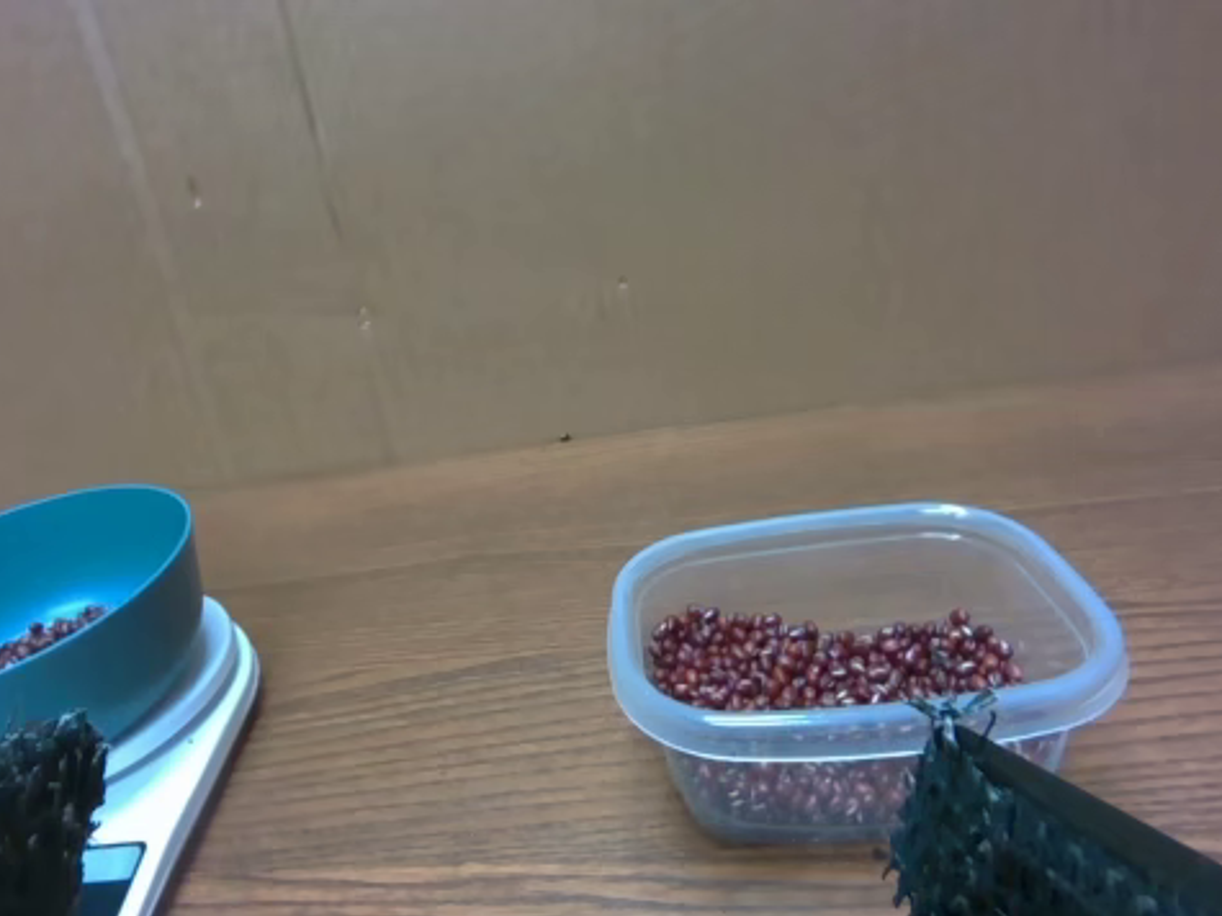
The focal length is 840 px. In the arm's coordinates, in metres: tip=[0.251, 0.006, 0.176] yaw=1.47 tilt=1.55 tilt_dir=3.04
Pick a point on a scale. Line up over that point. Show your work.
Scale: pixel (168, 755)
Going straight down, the gripper lands: below the picture
Offset right in the picture ≈ -0.181 m
Offset up in the picture ≈ 0.198 m
Picture right, in the arm's axes = (cos(yaw), sin(yaw)) = (cos(1.47), sin(1.47)) = (0.101, 0.995)
Picture up, in the arm's axes = (-sin(yaw), cos(yaw)) = (-0.995, 0.101)
Move = offset right × picture right + offset up × picture up = -0.181 × (0.101, 0.995) + 0.198 × (-0.995, 0.101) = (-0.215, -0.160) m
New position = tip + move = (0.251, 0.006) + (-0.215, -0.160) = (0.036, -0.154) m
Distance to move = √((-0.215)² + (-0.160)²) = 0.268 m
Already lined up (within 0.02 m)? 0.268 ≥ 0.02, so no
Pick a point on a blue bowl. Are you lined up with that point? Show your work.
Blue bowl: pixel (88, 549)
Going straight down, the gripper lands: below the picture
Offset right in the picture ≈ -0.249 m
Offset up in the picture ≈ 0.304 m
Picture right, in the arm's axes = (cos(yaw), sin(yaw)) = (cos(1.47), sin(1.47)) = (0.101, 0.995)
Picture up, in the arm's axes = (-sin(yaw), cos(yaw)) = (-0.995, 0.101)
Move = offset right × picture right + offset up × picture up = -0.249 × (0.101, 0.995) + 0.304 × (-0.995, 0.101) = (-0.328, -0.217) m
New position = tip + move = (0.251, 0.006) + (-0.328, -0.217) = (-0.077, -0.211) m
Distance to move = √((-0.328)² + (-0.217)²) = 0.393 m
Lined up (within 0.02 m)? 0.393 ≥ 0.02, so no
